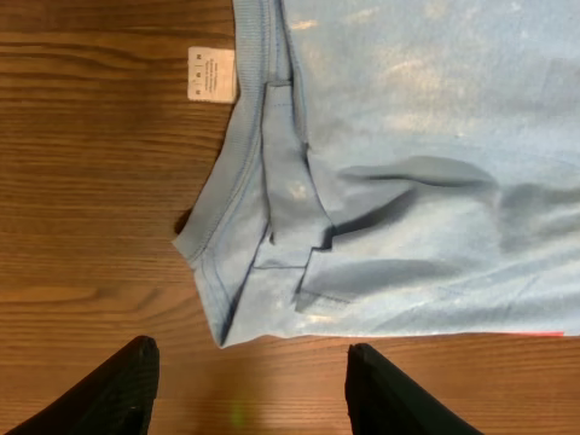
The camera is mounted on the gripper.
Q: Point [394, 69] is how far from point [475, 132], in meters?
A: Approx. 0.061 meters
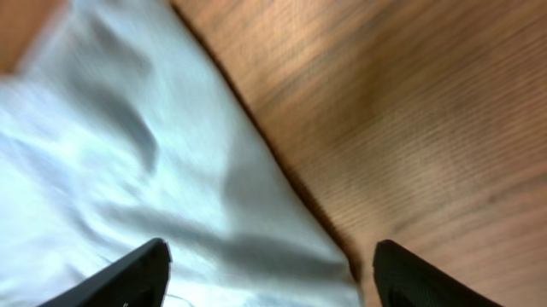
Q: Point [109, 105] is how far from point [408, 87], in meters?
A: Approx. 0.149 meters
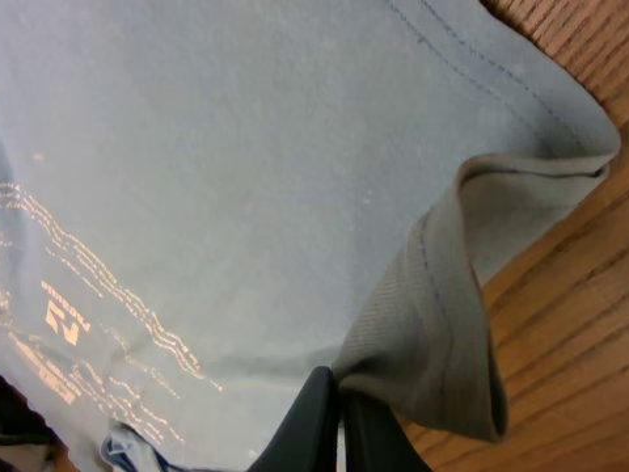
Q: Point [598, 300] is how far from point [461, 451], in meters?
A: Approx. 0.103 meters
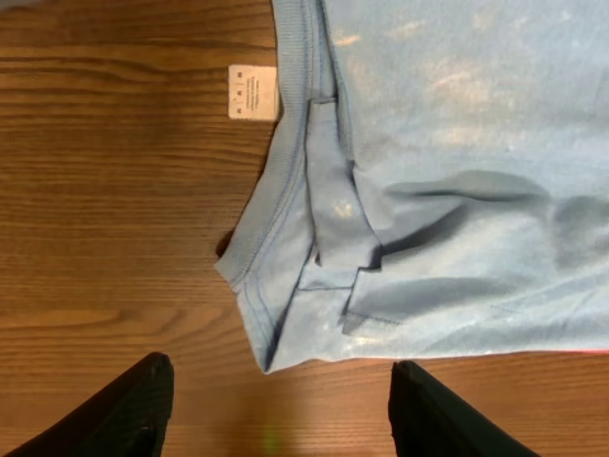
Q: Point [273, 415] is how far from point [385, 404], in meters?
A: Approx. 0.087 meters
